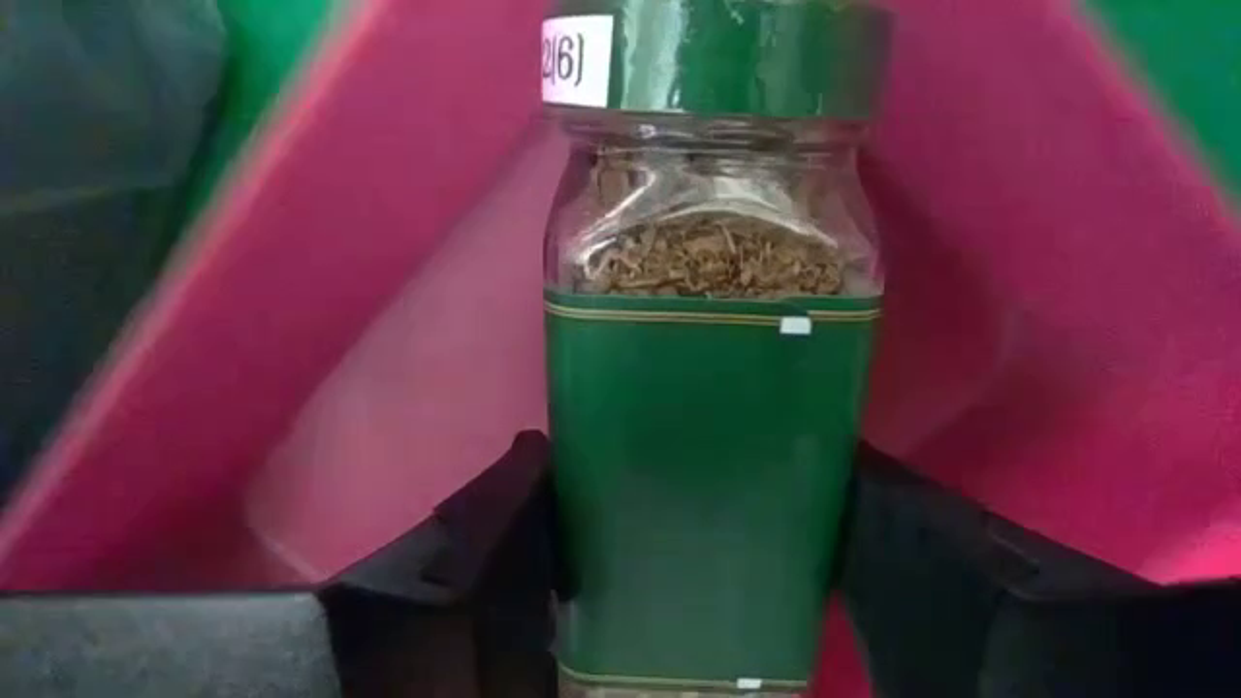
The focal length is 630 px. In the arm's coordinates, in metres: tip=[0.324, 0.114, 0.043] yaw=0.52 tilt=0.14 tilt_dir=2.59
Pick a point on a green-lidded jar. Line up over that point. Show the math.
Green-lidded jar: pixel (708, 349)
Where the gripper would land: (684, 464)
Gap right in the image ≈ 0.002 m
Gap up in the image ≈ 0.026 m
Image right, in the arm's axes = (cos(yaw), sin(yaw)) = (cos(0.52), sin(0.52)) = (0.868, 0.497)
Image up, in the arm's axes = (-sin(yaw), cos(yaw)) = (-0.497, 0.868)
Move = gap right × image right + gap up × image up = 0.002 × (0.868, 0.497) + 0.026 × (-0.497, 0.868) = (-0.011, 0.024) m
New position = tip + move = (0.324, 0.114) + (-0.011, 0.024) = (0.313, 0.138) m
Length of the move = √((-0.011)² + 0.024²) = 0.026 m
Already lined up (within 0.02 m)? 0.026 ≥ 0.02, so no
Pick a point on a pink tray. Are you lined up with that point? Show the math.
Pink tray: pixel (350, 369)
Where the gripper would land: (684, 464)
Gap right in the image ≈ -0.076 m
Gap up in the image ≈ 0.008 m
Image right, in the arm's axes = (cos(yaw), sin(yaw)) = (cos(0.52), sin(0.52)) = (0.868, 0.497)
Image up, in the arm's axes = (-sin(yaw), cos(yaw)) = (-0.497, 0.868)
Move = gap right × image right + gap up × image up = -0.076 × (0.868, 0.497) + 0.008 × (-0.497, 0.868) = (-0.070, -0.031) m
New position = tip + move = (0.324, 0.114) + (-0.070, -0.031) = (0.254, 0.083) m
Length of the move = √((-0.070)² + (-0.031)²) = 0.077 m
Lined up (within 0.02 m)? 0.077 ≥ 0.02, so no
